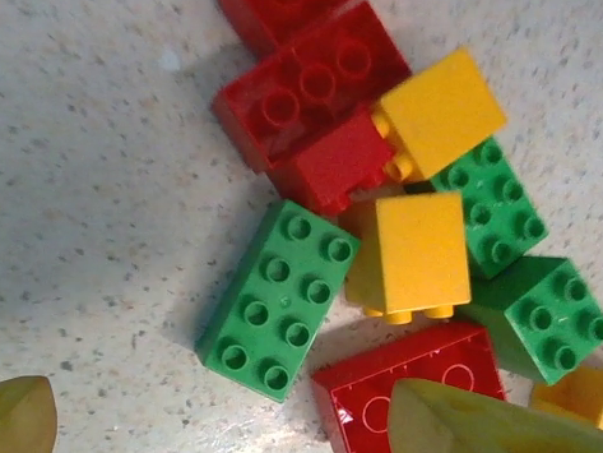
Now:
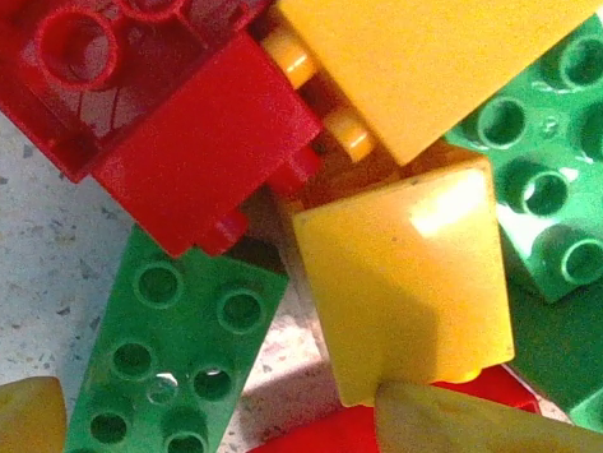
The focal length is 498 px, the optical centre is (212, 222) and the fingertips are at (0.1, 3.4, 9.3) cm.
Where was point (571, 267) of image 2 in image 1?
[497, 255]
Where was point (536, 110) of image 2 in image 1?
[473, 174]
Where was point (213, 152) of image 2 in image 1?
[343, 161]
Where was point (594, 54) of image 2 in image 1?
[494, 152]
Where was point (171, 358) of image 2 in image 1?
[297, 275]
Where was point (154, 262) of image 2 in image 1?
[300, 216]
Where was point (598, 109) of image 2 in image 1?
[499, 177]
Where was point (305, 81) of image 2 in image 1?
[385, 137]
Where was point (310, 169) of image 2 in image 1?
[381, 179]
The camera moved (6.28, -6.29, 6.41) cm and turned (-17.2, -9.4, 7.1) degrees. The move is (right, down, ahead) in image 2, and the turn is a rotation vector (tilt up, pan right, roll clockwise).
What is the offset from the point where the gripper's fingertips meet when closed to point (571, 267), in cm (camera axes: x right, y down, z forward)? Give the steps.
Match in image 1: (497, 255)
Lens distortion: small
Corrected for the turn = (497, 255) rotated by (17.2, 9.4, -7.1) degrees = (625, 50)
Disparity in y = 50 − 267 = -217 px
Pixels from centre = 50 − 222 = -172 px
Depth = (focal length × move down − pixels from centre × move ahead) ÷ disparity = (498 × (-6.29) − (-172) × 6.41) ÷ (-217) = (-3132.42 − (-1102.52)) ÷ (-217) = -2029.9 ÷ (-217) = 9.4 cm
Right of the camera = (x − centre x) × depth ÷ focal length = (571 − 212) × 9.4 ÷ 498 = 6.8 cm
Down from the camera = (y − centre y) × depth ÷ focal length = (267 − 222) × 9.4 ÷ 498 = 0.8 cm
Offset = (right, down, depth) − fingertips = (6.8, 0.8, 9.4) − (0.1, 3.4, 9.3) = (6.7, -2.6, 0.1) cm
Would closing now pinch that exact spot? no
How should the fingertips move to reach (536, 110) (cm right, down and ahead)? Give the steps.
Match in image 1: (473, 174)
Lens distortion: small
Corrected for the turn = (473, 174) rotated by (17.2, 9.4, -7.1) degrees = (601, -48)
Disparity in y = -48 − 110 = -158 px
Pixels from centre = -48 − 222 = -270 px
Depth = (focal length × move down − pixels from centre × move ahead) ÷ disparity = (498 × (-6.29) − (-270) × 6.41) ÷ (-158) = (-3132.42 − (-1730.7)) ÷ (-158) = -1401.72 ÷ (-158) = 8.9 cm
Right of the camera = (x − centre x) × depth ÷ focal length = (536 − 212) × 8.9 ÷ 498 = 5.8 cm
Down from the camera = (y − centre y) × depth ÷ focal length = (110 − 222) × 8.9 ÷ 498 = -2.0 cm
Offset = (right, down, depth) − fingertips = (5.8, -2.0, 8.9) − (0.1, 3.4, 9.3) = (5.7, -5.4, -0.4) cm
Would closing now pinch that exact spot? no
